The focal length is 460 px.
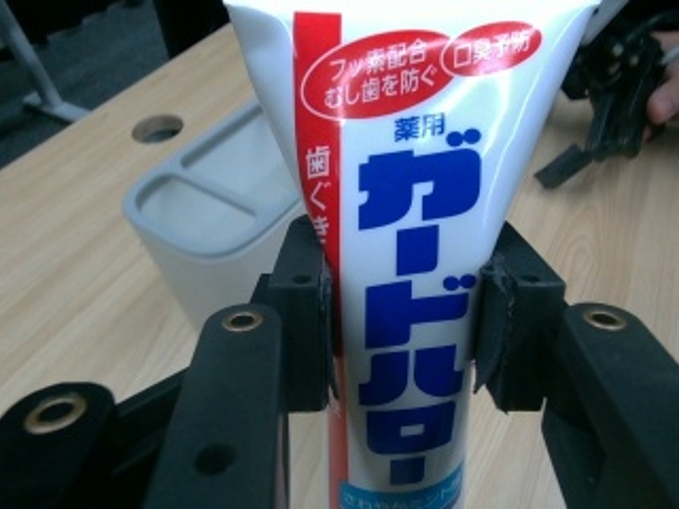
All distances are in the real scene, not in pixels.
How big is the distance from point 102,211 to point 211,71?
0.23 metres

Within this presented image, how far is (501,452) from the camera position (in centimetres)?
24.5

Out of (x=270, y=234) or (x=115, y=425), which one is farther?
(x=270, y=234)

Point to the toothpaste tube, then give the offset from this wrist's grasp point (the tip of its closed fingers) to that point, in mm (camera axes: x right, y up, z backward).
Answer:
[412, 236], offset (-2, 5, 26)

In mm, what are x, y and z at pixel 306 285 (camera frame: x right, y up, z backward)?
(-5, -5, -79)

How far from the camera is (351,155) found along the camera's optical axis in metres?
0.08

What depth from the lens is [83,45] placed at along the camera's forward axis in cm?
209.9

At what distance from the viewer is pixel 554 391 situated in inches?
3.04

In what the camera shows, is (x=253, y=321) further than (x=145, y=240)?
No

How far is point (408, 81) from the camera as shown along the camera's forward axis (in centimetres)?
7.5

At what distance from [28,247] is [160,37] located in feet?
6.90

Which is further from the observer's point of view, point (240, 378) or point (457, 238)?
point (457, 238)

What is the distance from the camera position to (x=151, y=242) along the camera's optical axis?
0.22m

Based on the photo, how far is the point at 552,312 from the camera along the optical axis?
0.08m

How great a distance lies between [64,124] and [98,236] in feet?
5.27

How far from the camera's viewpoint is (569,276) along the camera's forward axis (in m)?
0.32

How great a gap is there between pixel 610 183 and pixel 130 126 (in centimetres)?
45.1

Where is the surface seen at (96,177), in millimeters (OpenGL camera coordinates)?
(-214, 68, -416)
